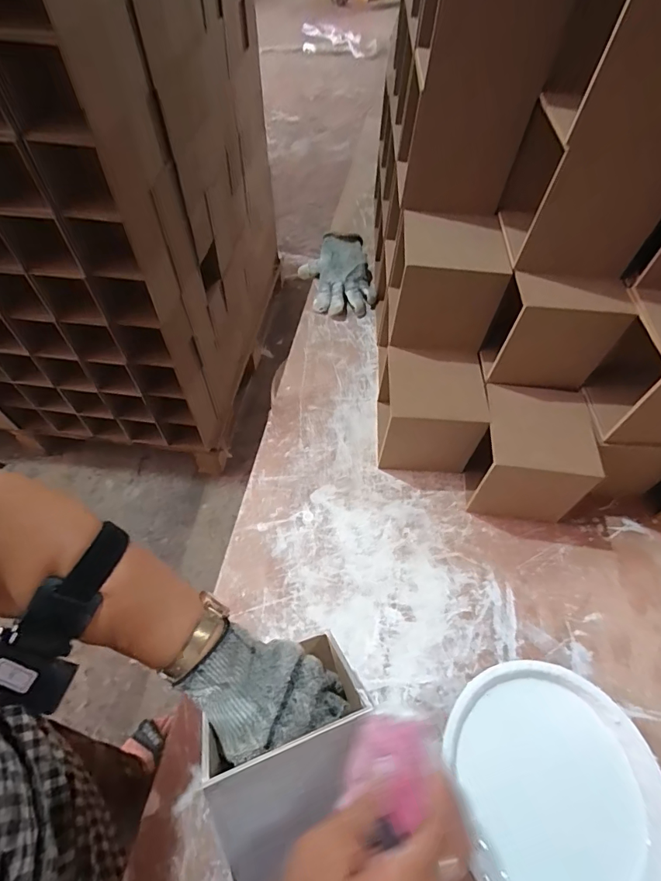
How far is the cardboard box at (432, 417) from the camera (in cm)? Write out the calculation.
Edges: (432, 354), (432, 471)
Real span ≈ 14.2 cm
Span in the image = 471 − 354 = 117 px
Focal length ≈ 440 px
Distance from the camera = focal length × real span / span in the image = 440 × 14.2 / 117 = 53.4 cm
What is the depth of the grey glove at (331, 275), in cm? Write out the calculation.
Edges: (334, 232), (334, 317)
Real span ≈ 14.5 cm
Span in the image = 317 − 232 = 85 px
Distance from the camera = focal length × real span / span in the image = 440 × 14.5 / 85 = 75.1 cm
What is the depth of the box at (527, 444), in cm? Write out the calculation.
Edges: (535, 388), (535, 520)
Real span ≈ 15.4 cm
Span in the image = 520 − 388 = 132 px
Distance from the camera = focal length × real span / span in the image = 440 × 15.4 / 132 = 51.3 cm
